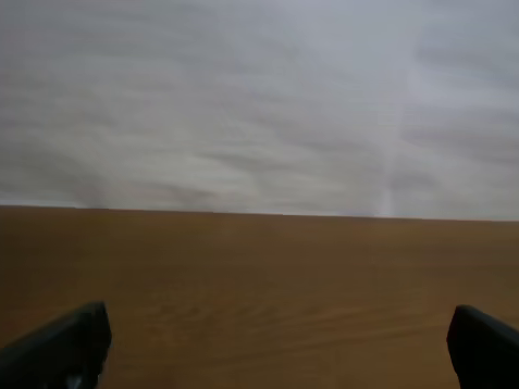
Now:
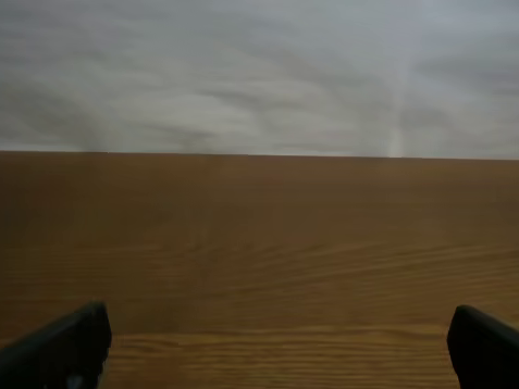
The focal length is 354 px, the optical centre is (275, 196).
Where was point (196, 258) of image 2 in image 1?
[193, 323]
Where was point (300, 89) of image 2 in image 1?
[296, 153]
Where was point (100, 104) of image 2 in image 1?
[106, 164]
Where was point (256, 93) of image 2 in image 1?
[254, 156]
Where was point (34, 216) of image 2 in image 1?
[34, 276]
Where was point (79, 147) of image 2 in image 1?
[82, 203]
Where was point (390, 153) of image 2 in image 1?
[382, 213]
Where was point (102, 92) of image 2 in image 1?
[109, 153]
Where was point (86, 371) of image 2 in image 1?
on the gripper
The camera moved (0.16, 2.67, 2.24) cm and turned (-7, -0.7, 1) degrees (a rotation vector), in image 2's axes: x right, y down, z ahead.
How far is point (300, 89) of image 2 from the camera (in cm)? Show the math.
In image 1: (296, 153)
Lens distortion: small
Corrected for the turn = (296, 153) rotated by (7, 0.7, -1) degrees = (300, 108)
Disparity in y = 108 − 89 = 19 px
Pixels from centre = 108 − 196 = -88 px
Depth = (focal length × move down − pixels from centre × move ahead) ÷ disparity = (354 × 2.67 − (-88) × 2.24) ÷ 19 = (945.18 − (-197.12)) ÷ 19 = 1142.3 ÷ 19 = 60.1 cm
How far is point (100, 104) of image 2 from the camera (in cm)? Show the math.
In image 1: (106, 164)
Lens distortion: small
Corrected for the turn = (106, 164) rotated by (7, 0.7, -1) degrees = (107, 123)
Disparity in y = 123 − 104 = 19 px
Pixels from centre = 123 − 196 = -73 px
Depth = (focal length × move down − pixels from centre × move ahead) ÷ disparity = (354 × 2.67 − (-73) × 2.24) ÷ 19 = (945.18 − (-163.52)) ÷ 19 = 1108.7 ÷ 19 = 58.4 cm
